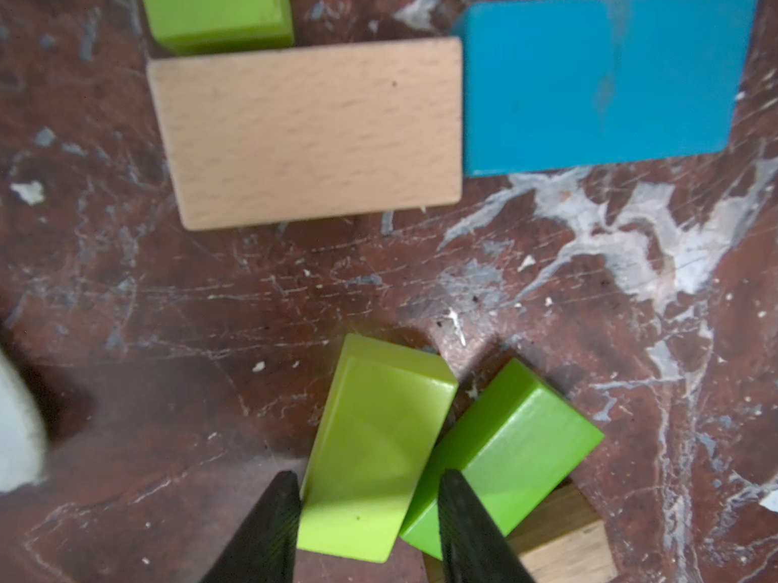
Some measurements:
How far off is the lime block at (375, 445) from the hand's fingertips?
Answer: 1.5cm
